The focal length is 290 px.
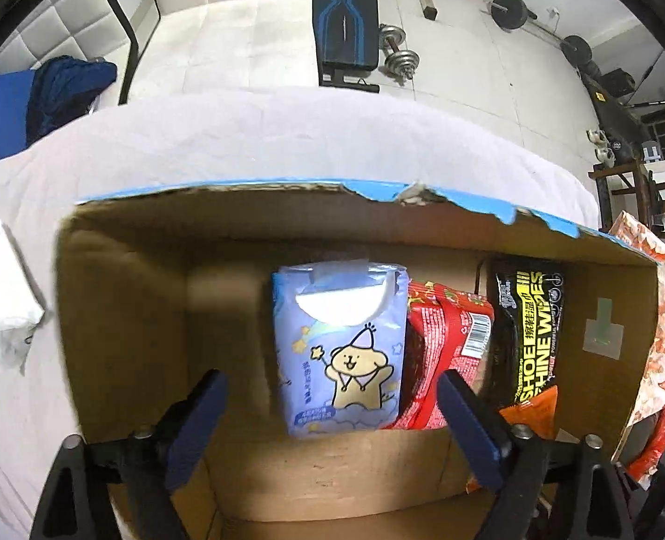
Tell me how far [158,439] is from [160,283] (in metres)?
0.091

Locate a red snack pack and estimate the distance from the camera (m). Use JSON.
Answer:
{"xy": [440, 347], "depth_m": 0.157}

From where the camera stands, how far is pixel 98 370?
0.074 metres

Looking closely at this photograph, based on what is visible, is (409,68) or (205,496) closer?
(205,496)

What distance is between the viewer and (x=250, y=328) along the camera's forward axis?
0.170 meters

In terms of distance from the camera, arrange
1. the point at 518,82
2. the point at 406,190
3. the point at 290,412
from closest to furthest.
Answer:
1. the point at 406,190
2. the point at 290,412
3. the point at 518,82

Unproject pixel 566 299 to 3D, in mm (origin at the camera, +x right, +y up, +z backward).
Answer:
(224, -23, -207)

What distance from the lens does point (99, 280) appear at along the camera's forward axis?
0.260 ft

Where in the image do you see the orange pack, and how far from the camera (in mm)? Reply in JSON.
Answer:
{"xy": [529, 408], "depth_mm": 175}

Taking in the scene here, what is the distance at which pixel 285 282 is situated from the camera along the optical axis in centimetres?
13.6

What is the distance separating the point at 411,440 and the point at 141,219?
228 millimetres

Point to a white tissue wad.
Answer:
(1, 301)

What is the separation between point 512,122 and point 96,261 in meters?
1.541

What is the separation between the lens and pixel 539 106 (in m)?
1.092

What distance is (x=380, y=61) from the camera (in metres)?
0.919

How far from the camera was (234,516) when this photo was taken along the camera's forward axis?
0.557 ft

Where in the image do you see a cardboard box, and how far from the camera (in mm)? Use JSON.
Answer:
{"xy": [124, 347], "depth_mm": 94}

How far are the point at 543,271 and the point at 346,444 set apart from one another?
210mm

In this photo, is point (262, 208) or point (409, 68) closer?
point (262, 208)

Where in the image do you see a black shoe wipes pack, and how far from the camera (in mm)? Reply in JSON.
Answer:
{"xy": [529, 339], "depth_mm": 180}

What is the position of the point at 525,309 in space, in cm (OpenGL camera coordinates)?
(14.9, -2.7, -18.3)

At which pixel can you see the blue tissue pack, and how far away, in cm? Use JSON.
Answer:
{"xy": [340, 347], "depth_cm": 14.6}

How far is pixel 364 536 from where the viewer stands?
163 mm
